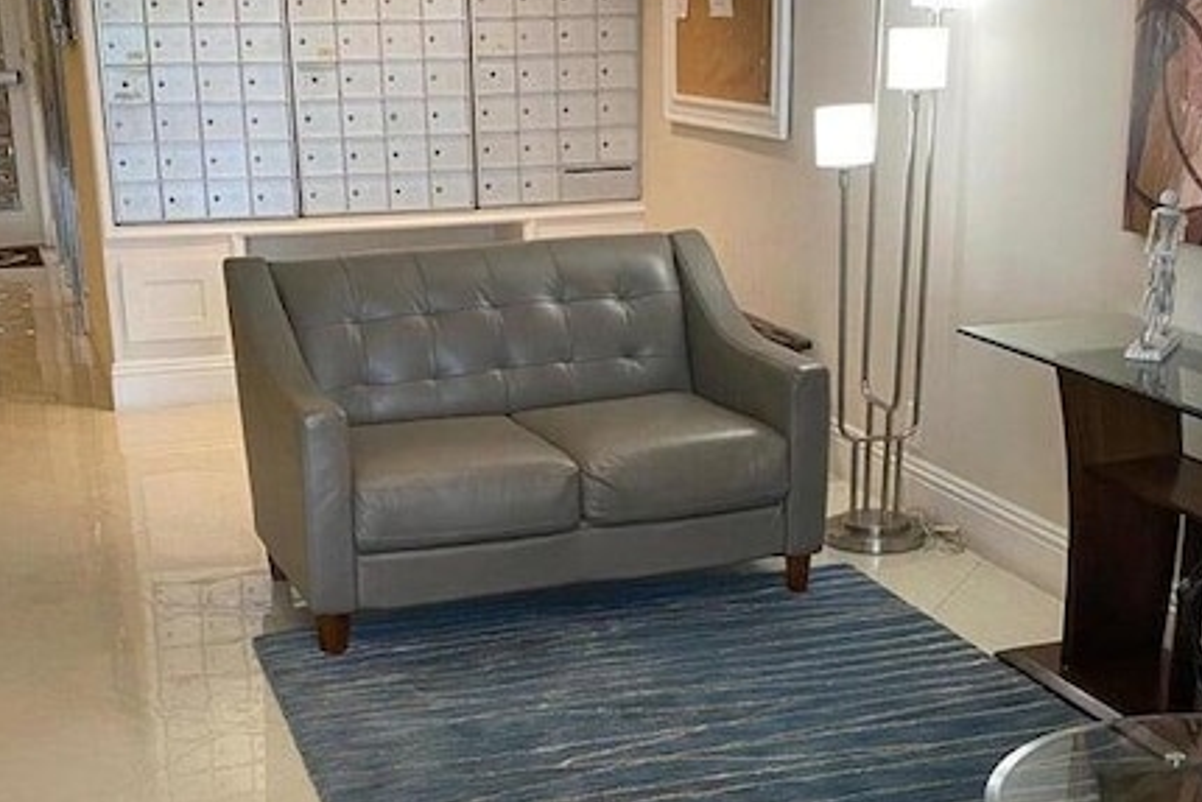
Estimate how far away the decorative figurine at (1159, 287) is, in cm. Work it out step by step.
Edge pixels: (1176, 191), (1144, 365)
Physical span: about 38.0 cm
Apparent span = sqrt((1176 - 1144)^2 + (365 - 191)^2) = 177 px
Focal length: about 1780 px
Distance = focal length * physical span / apparent span = 1780 * 38.0 / 177 = 382.1 cm
